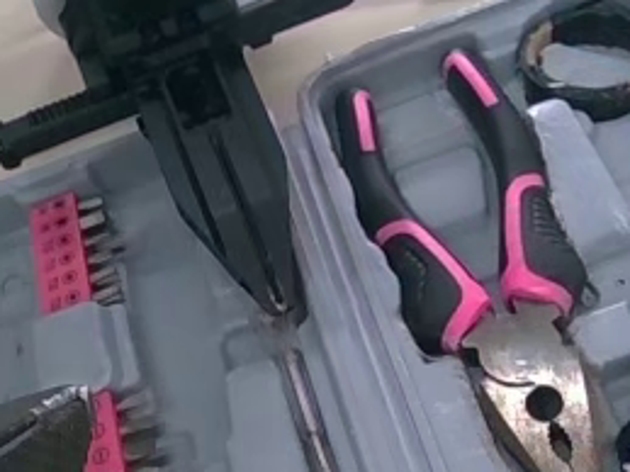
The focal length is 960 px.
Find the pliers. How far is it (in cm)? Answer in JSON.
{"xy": [529, 375], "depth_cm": 23.8}
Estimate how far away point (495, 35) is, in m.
0.303
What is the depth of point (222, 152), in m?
0.260
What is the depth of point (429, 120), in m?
0.302
